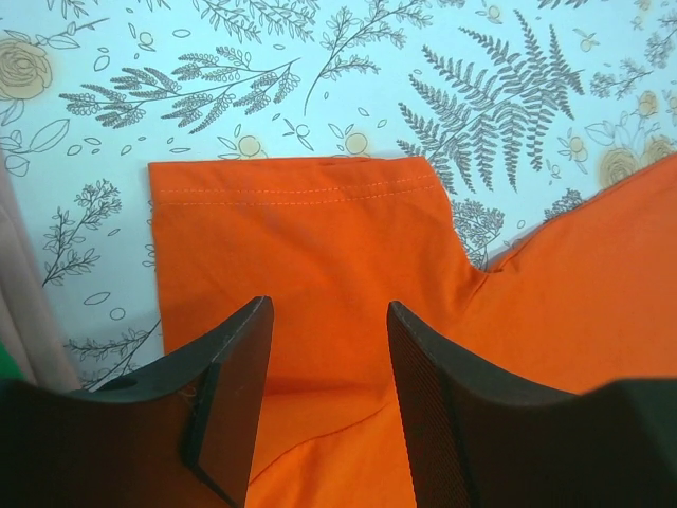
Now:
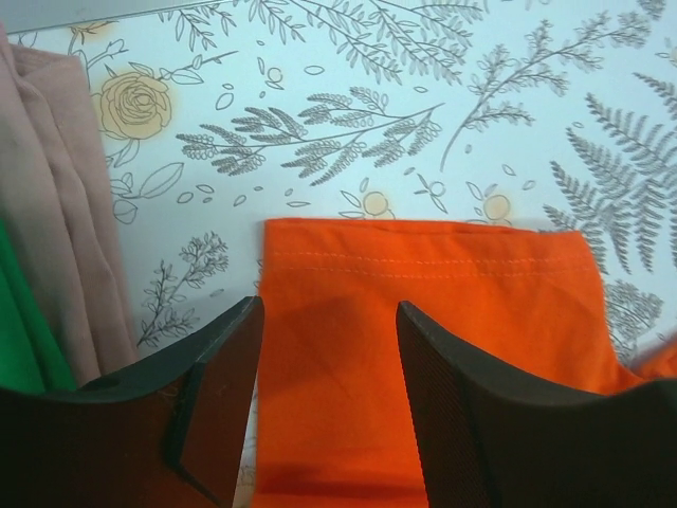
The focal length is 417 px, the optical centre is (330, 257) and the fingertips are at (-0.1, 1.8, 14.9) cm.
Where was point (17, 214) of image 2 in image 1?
out of view
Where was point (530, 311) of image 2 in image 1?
[391, 227]
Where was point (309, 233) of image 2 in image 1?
[192, 174]
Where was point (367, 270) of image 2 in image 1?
[247, 202]
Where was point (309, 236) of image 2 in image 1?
[192, 176]
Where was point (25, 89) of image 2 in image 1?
out of view
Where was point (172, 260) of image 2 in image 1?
[69, 206]
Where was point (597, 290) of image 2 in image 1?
[444, 204]
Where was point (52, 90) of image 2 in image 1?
out of view
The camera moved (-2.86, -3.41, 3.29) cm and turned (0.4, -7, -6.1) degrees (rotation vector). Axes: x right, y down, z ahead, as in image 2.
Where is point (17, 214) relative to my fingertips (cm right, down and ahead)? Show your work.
Match in image 1: out of view, so can't triangulate
Depth by eye ≈ 13.0 cm
Right of the camera ≈ -9.9 cm
Down from the camera ≈ -1.4 cm
Offset = (right, down, depth) - fingertips = (-9.9, -1.4, 13.0) - (-0.1, 1.8, 14.9) = (-9.8, -3.2, -1.9) cm
Would the fingertips close on that exact spot? no
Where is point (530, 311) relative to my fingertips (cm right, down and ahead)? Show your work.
Match in image 1: (391, 227)
Lens distortion: small
Corrected for the turn = (391, 227) rotated by (-0.4, 7, 6.1) degrees = (447, 239)
Parallax in x = 447 - 530 = -83 px
Pixels from centre = 447 - 330 = 117 px
Depth = (focal length · move right - pixels from centre · move ahead) / parallax = (417 · (-2.86) - 117 · 3.29) / (-83) = (-1192.62 - 384.93) / (-83) = -1577.55 / (-83) = 19.0 cm
Right of the camera = (x - centre x) · depth / focal length = (530 - 330) · 19.0 / 417 = 9.1 cm
Down from the camera = (y - centre y) · depth / focal length = (311 - 257) · 19.0 / 417 = 2.5 cm
Offset = (right, down, depth) - fingertips = (9.1, 2.5, 19.0) - (-0.1, 1.8, 14.9) = (9.2, 0.7, 4.1) cm
Would the fingertips close on that exact spot? no
